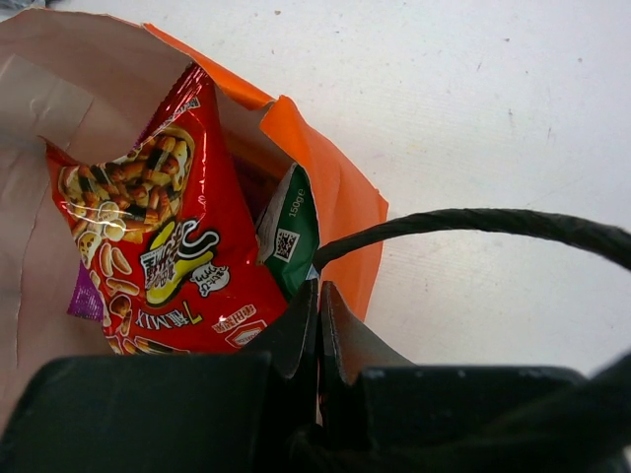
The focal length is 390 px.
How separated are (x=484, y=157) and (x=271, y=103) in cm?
31.6

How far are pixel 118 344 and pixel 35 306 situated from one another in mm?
70

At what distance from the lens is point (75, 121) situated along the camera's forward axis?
0.203m

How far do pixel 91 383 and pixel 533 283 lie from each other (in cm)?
40.6

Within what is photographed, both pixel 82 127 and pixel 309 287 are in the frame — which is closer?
pixel 309 287

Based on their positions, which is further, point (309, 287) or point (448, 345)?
point (448, 345)

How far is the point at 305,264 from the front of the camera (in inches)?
7.57

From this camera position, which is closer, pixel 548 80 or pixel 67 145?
pixel 67 145

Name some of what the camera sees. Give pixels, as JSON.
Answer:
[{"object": "black cord handle", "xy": [473, 223]}]

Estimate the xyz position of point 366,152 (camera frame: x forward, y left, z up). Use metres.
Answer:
(0.399, -0.044, 0.093)

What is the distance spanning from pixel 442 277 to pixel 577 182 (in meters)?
0.164

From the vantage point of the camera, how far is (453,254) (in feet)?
1.246

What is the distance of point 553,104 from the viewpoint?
0.391 metres

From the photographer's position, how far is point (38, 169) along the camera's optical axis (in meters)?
0.202

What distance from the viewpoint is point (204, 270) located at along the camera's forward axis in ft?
0.525

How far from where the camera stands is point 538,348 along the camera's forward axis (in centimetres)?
36.3

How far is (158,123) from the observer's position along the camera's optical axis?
0.169 meters

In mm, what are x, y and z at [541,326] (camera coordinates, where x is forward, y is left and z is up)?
(365, -208, -80)
